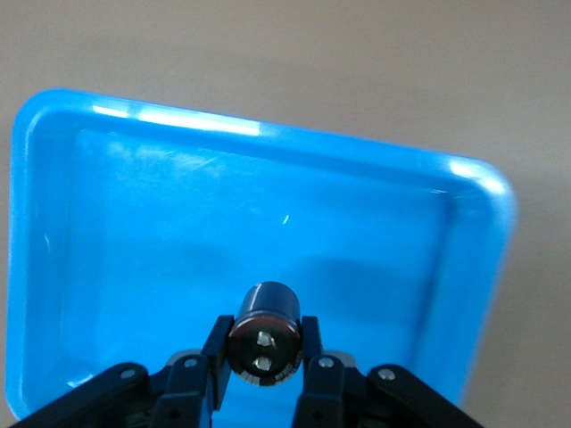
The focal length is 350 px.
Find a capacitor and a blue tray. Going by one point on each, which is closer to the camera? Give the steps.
Capacitor: pixel (264, 339), depth ≈ 14.1 cm
Blue tray: pixel (152, 211), depth ≈ 26.3 cm
Comparison: 14.1 < 26.3
Closer to the camera: capacitor
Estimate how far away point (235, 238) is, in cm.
26.2
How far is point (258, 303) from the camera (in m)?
0.157
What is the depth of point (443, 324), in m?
0.249
